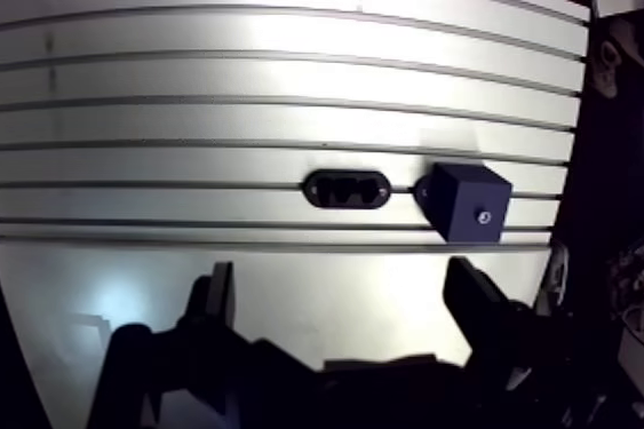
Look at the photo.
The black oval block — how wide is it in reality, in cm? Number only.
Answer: 4.5
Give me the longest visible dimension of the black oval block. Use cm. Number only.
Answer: 10.8
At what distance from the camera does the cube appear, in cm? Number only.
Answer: 44.9
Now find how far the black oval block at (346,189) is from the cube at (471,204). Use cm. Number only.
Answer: 14.5
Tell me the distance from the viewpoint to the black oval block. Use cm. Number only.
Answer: 49.2
